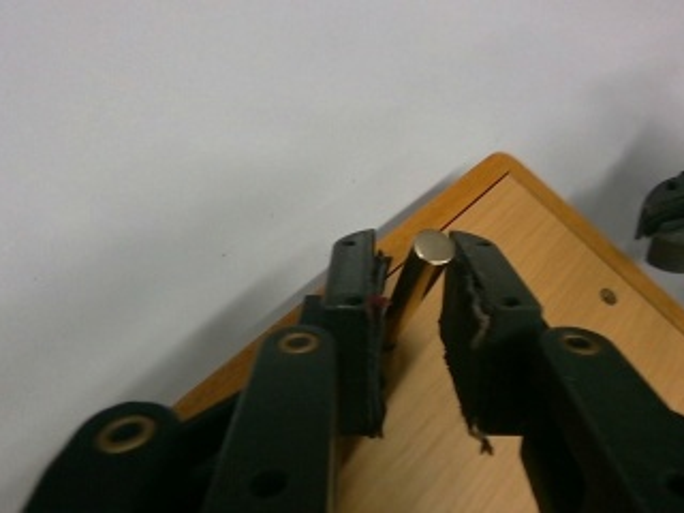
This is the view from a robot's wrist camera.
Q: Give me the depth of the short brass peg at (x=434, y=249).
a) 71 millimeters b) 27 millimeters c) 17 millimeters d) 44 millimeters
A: a) 71 millimeters
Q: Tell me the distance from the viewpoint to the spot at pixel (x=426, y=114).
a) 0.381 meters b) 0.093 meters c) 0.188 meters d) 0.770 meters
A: c) 0.188 meters
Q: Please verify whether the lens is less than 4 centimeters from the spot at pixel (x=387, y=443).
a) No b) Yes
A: a) No
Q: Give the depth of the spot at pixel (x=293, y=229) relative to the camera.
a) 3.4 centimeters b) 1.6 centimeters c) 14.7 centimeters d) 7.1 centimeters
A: c) 14.7 centimeters
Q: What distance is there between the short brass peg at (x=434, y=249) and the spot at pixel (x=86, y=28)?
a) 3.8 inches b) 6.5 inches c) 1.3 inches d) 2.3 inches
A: b) 6.5 inches
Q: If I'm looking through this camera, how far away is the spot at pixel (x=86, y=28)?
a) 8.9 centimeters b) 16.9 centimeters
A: b) 16.9 centimeters
